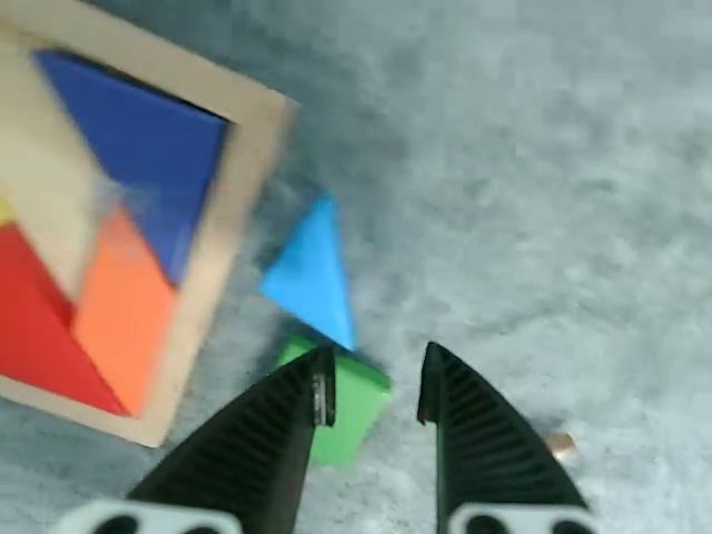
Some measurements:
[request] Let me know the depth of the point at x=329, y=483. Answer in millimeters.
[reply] 181 millimeters
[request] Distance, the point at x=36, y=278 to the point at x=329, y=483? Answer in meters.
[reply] 0.116 meters
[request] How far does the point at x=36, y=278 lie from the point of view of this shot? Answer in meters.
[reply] 0.143 meters
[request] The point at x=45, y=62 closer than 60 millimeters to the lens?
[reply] nope
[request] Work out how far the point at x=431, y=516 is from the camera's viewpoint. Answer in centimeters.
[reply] 18.7 centimeters
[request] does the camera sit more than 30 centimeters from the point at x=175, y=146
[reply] nope
